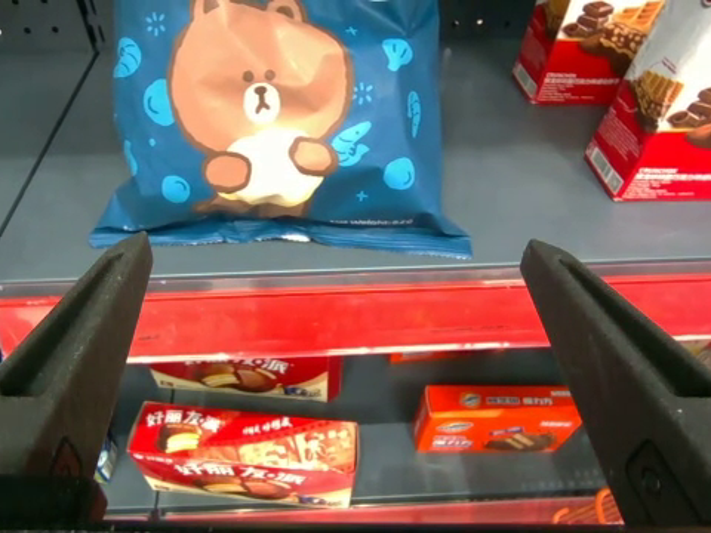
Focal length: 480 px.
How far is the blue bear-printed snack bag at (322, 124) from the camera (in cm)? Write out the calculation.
Real span ≈ 16.7 cm
Edges: (115, 118), (438, 128)
Apparent span = √((438 − 115)² + (128 − 118)²) = 323 px
Depth = focal length × real span / apparent span = 480 × 16.7 / 323 = 24.8 cm
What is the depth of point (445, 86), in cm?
39.7
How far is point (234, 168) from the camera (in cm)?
24.1
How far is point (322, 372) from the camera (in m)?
0.61
